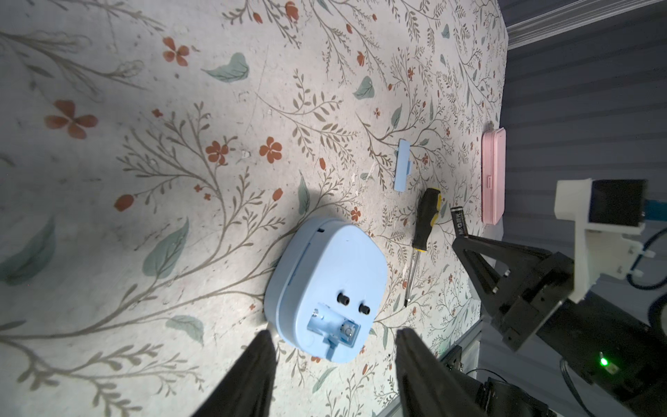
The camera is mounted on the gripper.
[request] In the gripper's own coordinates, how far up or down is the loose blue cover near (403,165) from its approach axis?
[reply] Nudge it 0.005 m up.
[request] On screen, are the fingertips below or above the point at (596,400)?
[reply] In the frame, the fingertips are above the point at (596,400).
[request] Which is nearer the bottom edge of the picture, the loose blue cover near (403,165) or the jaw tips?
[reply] The jaw tips are closer to the bottom edge than the loose blue cover near (403,165).
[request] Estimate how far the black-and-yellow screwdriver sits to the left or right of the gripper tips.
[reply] About 0.120 m to the right, I think.
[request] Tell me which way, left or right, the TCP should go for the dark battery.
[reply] Right, no doubt.
